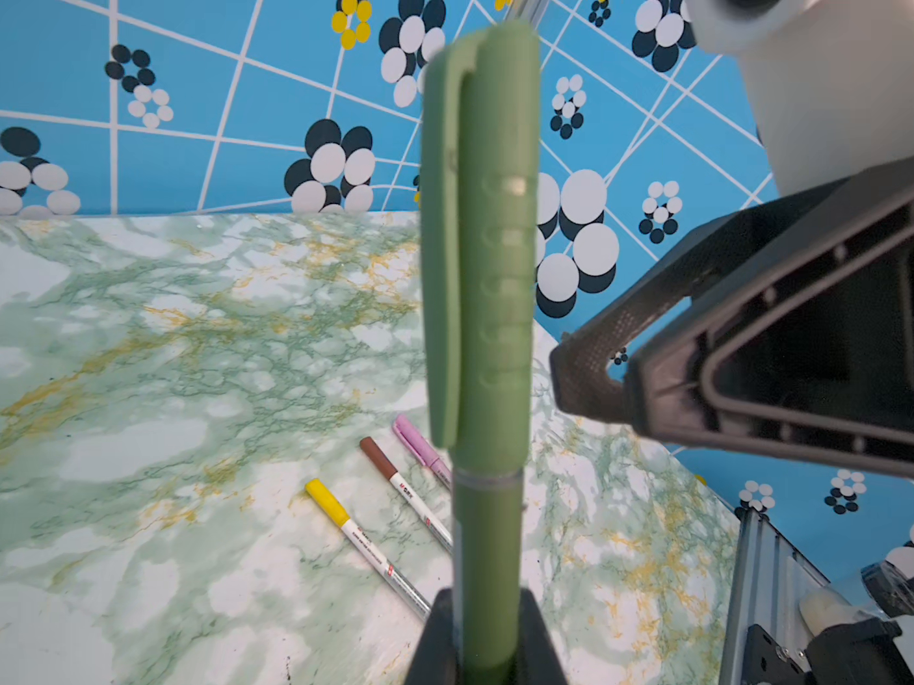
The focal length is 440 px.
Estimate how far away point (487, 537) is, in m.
0.06
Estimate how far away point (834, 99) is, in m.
0.10
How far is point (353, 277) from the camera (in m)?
0.56
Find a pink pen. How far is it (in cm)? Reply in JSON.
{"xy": [405, 430], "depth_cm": 42.1}
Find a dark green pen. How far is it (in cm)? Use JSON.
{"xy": [491, 395], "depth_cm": 6.0}
